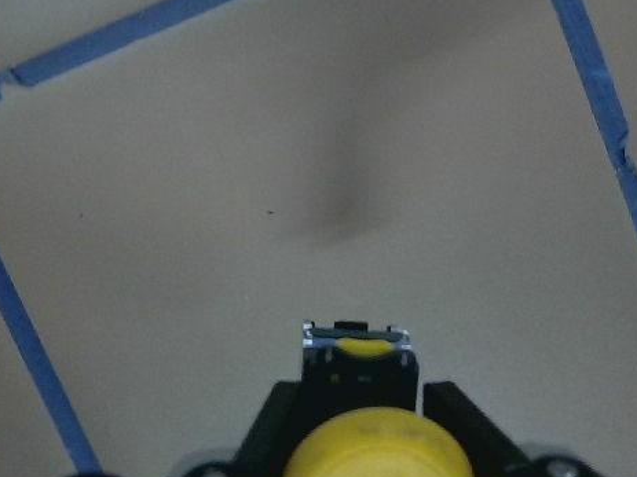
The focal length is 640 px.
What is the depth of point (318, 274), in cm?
24.5
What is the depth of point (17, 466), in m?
0.262
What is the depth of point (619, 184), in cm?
23.3
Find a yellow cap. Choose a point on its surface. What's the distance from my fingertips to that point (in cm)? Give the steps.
Where the fingertips would meet: pixel (363, 417), depth ≈ 16.0 cm
Yellow cap: pixel (376, 461), depth ≈ 11.4 cm
Ahead = object depth − fingertip depth = 11.4 − 16.0 = -4.6 cm
Right of the fingertips ≈ -0.1 cm
Down from the fingertips ≈ -0.9 cm
Straight-line distance = √(ahead² + right² + down²) = √((-4.6)² + (-0.1)² + (-0.9)²) = 4.7 cm
